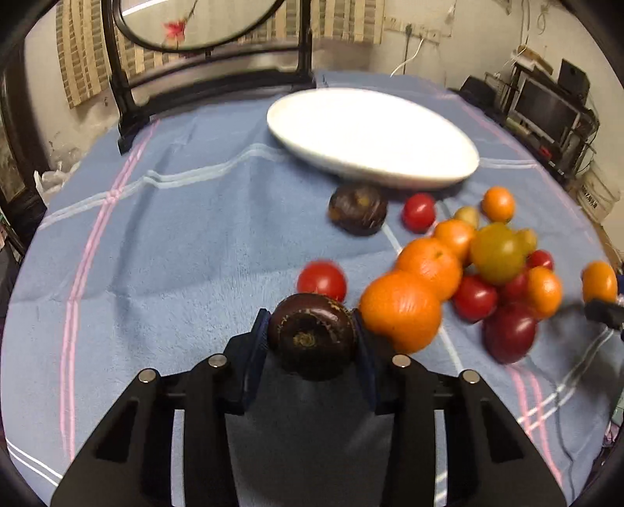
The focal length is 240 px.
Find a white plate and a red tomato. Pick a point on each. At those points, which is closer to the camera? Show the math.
White plate: at (362, 134), depth ≈ 26.9 cm
Red tomato: at (321, 277), depth ≈ 12.8 cm
Comparison: 12.8 < 26.9
Closer to the camera: red tomato
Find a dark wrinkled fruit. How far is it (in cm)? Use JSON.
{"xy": [311, 333], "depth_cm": 9.6}
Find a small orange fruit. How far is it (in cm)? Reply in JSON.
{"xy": [399, 307], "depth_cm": 10.1}
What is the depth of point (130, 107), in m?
0.281
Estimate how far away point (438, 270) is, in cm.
12.3
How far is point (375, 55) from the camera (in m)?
0.818
